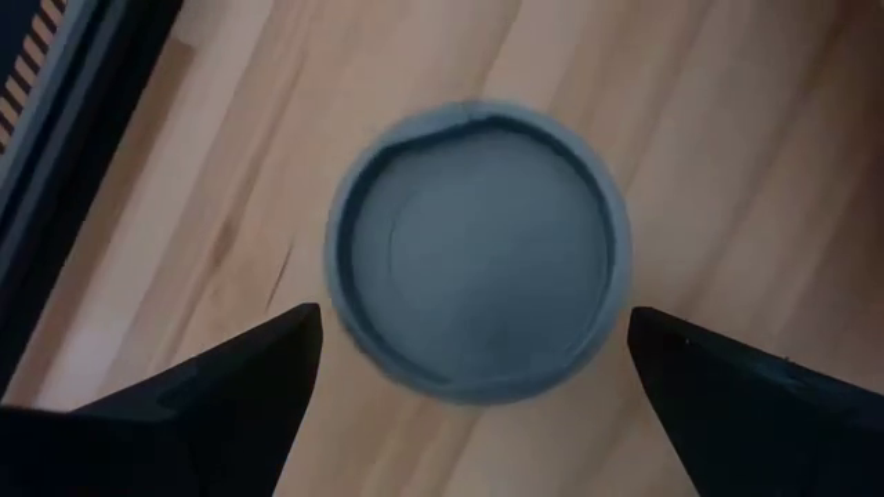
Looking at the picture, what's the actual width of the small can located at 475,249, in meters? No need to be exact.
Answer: Around 0.06 meters.
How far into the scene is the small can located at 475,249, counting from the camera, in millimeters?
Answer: Around 98 millimeters.
